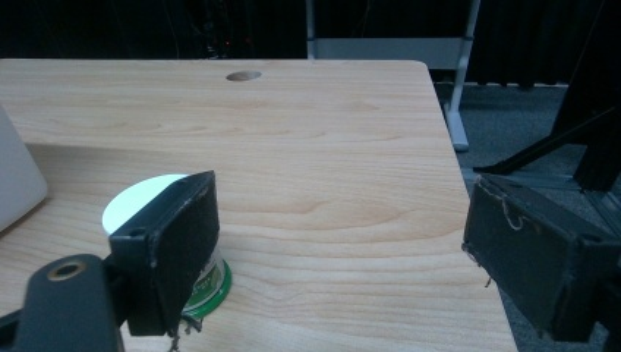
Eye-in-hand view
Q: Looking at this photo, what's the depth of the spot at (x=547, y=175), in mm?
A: Somewhere near 1253 mm.
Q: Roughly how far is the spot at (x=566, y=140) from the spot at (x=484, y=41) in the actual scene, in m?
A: Approximately 1.037 m.
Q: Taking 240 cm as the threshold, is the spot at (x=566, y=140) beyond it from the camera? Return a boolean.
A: False
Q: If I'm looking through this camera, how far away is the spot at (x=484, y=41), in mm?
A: The depth is 1870 mm.
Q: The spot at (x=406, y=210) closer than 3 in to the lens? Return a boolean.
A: False
